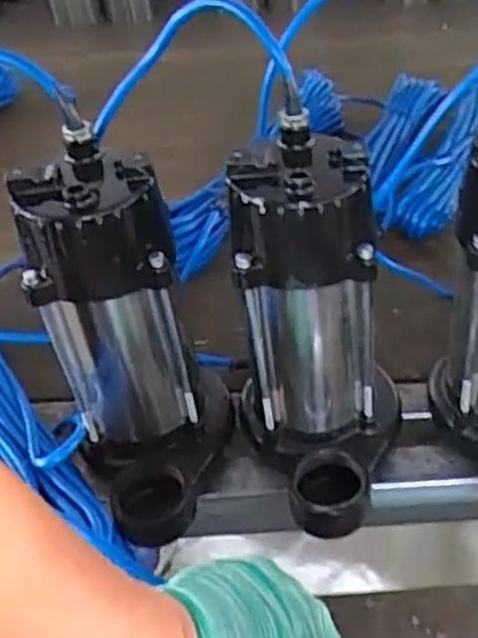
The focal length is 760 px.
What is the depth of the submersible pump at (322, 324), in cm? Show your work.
Edges: (303, 112), (327, 538)
True size ≈ 28.2 cm
Size in the image = sqrt((327 - 303)^2 + (538 - 112)^2) = 427 px
Distance = focal length * true size / size in the image = 760 * 28.2 / 427 = 50.2 cm
